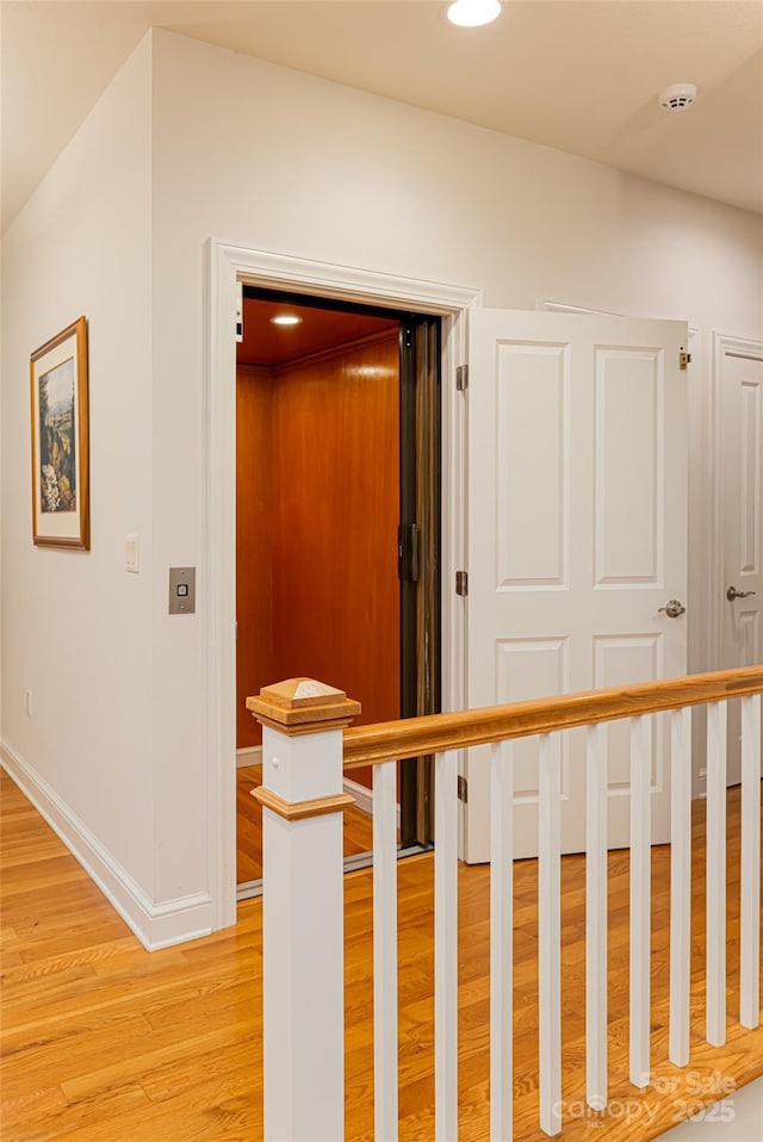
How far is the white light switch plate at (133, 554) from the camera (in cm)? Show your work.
Edges: (132, 533), (132, 574)
Physical size ≈ 12.2 cm
Size in pixels = 574 - 533 = 41 px
Focal length ≈ 870 px
Distance = focal length * physical size / size in pixels = 870 * 12.2 / 41 = 258.9 cm
